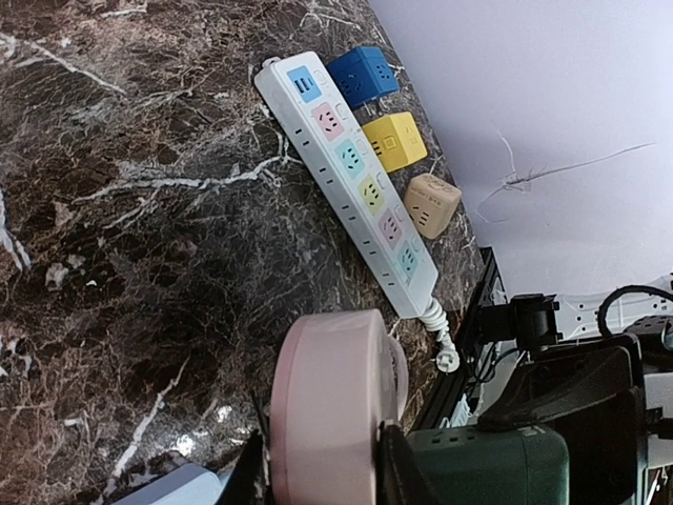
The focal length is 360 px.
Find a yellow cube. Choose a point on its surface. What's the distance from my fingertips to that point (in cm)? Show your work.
Where the fingertips would meet: at (336, 445), depth ≈ 9.2 cm
Yellow cube: at (393, 136), depth ≈ 36.6 cm
Ahead = object depth - fingertip depth = 36.6 - 9.2 = 27.4 cm
Right of the fingertips ≈ 6.8 cm
Down from the fingertips ≈ -17.9 cm
Distance = √(ahead² + right² + down²) = √(27.4² + 6.8² + (-17.9)²) = 33.4 cm
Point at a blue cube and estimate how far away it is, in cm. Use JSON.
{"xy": [363, 76], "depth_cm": 35.6}
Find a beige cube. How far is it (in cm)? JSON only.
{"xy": [431, 199], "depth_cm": 40.0}
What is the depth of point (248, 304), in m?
0.260
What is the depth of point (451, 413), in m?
0.467
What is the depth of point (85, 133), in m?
0.185
